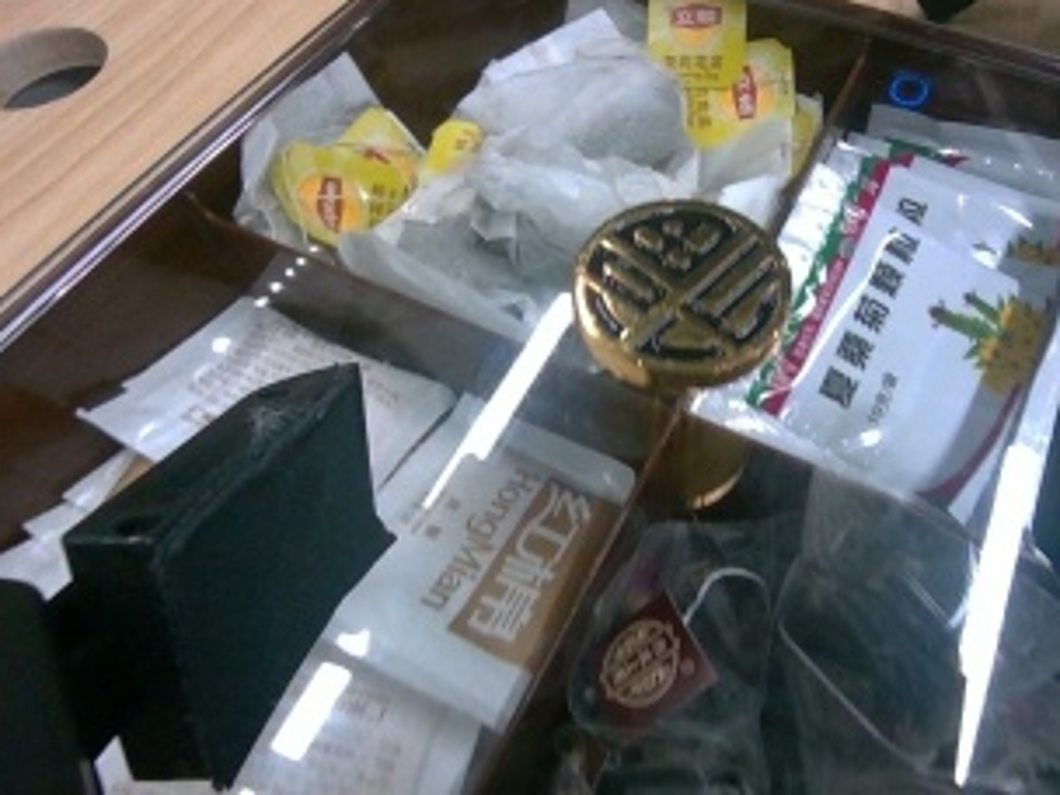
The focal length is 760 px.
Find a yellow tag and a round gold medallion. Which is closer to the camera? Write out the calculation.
Yellow tag: at (699, 19), depth ≈ 21.0 cm
Round gold medallion: at (681, 284), depth ≈ 11.2 cm
Comparison: 11.2 < 21.0
Closer to the camera: round gold medallion
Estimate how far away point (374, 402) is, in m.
0.175
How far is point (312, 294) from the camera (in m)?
0.180
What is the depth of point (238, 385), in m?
0.178
